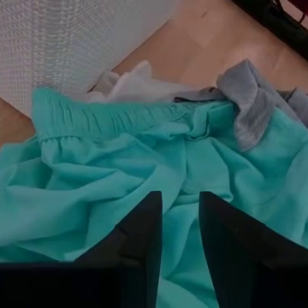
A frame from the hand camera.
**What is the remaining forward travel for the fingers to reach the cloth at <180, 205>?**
~94 mm

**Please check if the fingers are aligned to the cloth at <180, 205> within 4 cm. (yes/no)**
no

